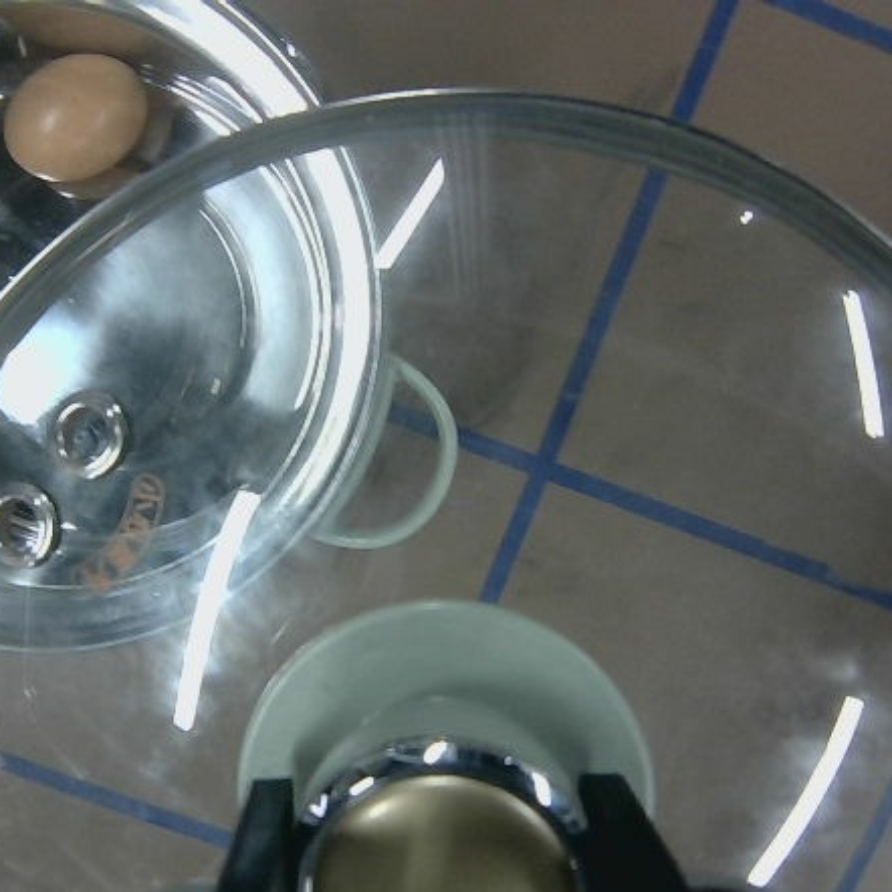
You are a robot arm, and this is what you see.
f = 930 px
grip width for the tan egg at (x=79, y=116) (cm)	5.6
nearer item, the tan egg at (x=79, y=116) vs the lid at (x=725, y=412)	tan egg
spatial distance the tan egg at (x=79, y=116) to the lid at (x=725, y=412) (cm)	31.5
